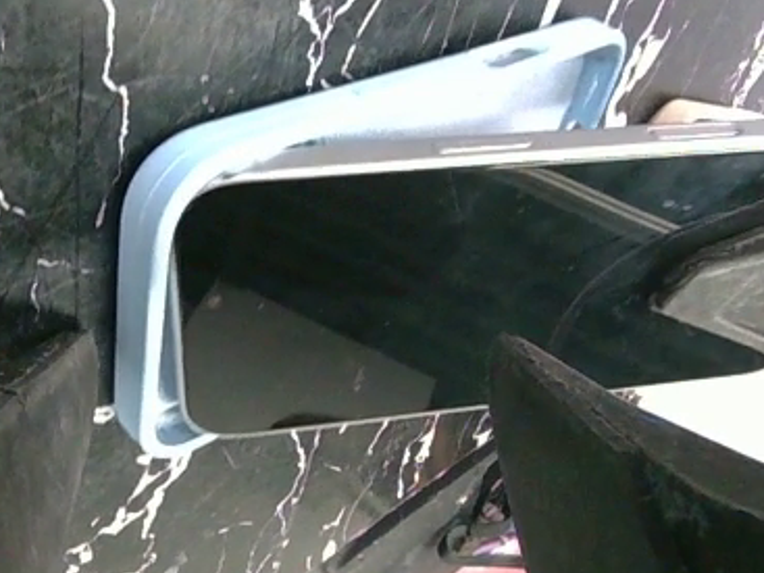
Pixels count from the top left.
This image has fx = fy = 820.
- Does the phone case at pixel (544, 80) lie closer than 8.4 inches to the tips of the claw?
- Yep
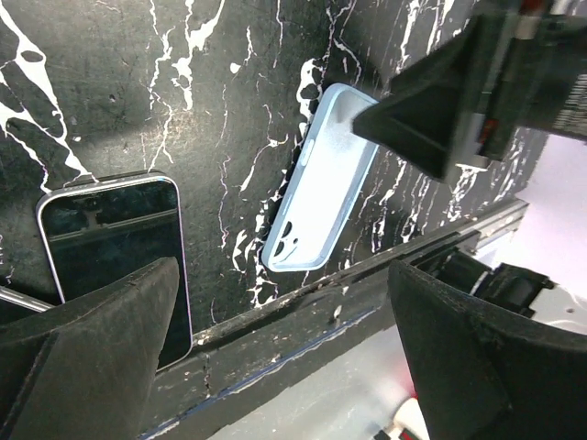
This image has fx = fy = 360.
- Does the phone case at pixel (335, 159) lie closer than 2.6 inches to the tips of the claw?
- Nope
